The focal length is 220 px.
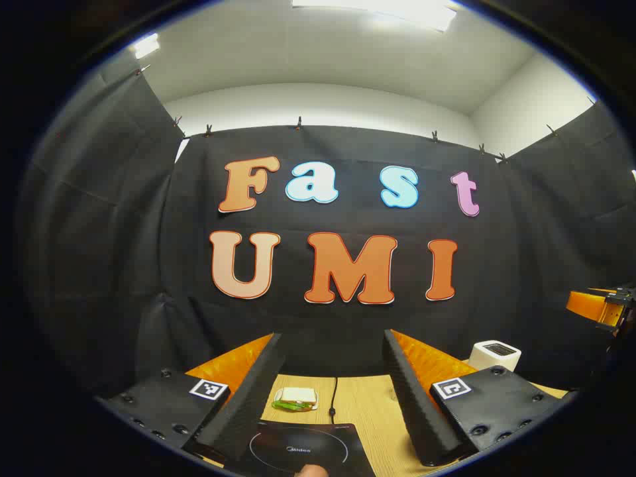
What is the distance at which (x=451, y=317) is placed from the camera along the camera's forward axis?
704mm

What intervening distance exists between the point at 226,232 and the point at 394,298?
72.5 centimetres

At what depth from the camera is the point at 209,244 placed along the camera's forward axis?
809 millimetres

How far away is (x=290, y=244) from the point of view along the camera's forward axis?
79.1 cm

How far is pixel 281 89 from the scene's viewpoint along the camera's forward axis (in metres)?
1.569

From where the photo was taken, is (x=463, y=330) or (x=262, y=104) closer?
(x=463, y=330)

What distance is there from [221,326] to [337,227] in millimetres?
682

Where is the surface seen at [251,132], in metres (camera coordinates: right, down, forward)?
(-0.343, -0.606, 0.907)

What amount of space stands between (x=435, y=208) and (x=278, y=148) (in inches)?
29.87

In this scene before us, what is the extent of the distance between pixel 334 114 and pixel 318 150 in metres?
1.024

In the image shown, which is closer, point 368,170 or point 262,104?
point 368,170

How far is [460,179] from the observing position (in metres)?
0.784

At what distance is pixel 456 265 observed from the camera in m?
0.737

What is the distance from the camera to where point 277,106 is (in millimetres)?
1535

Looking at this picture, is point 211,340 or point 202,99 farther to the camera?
point 202,99

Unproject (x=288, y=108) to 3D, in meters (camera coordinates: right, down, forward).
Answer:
(-0.278, -1.296, 1.533)

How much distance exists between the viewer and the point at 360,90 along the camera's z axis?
1.588 metres

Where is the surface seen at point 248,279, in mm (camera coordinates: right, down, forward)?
(-274, 181, 790)

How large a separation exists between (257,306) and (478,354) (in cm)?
87.4

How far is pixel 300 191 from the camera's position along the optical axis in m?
0.839

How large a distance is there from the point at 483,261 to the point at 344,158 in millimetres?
822
